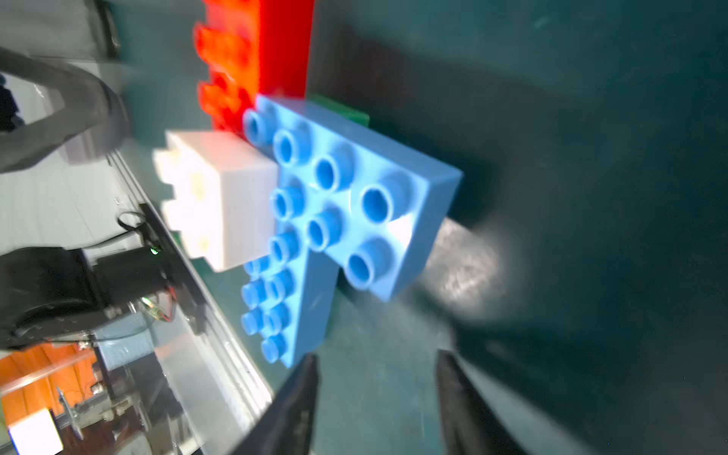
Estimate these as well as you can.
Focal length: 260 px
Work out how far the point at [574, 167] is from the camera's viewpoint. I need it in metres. 0.072 m from the camera.
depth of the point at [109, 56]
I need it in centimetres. It's 30.8 cm away.
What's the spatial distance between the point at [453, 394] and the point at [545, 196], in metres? Somewhere around 0.064 m.
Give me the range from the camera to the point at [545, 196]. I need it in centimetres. About 7.8 cm.
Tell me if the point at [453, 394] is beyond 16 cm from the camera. No.
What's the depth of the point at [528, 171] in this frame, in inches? The camera is 3.1 in from the point at [528, 171].
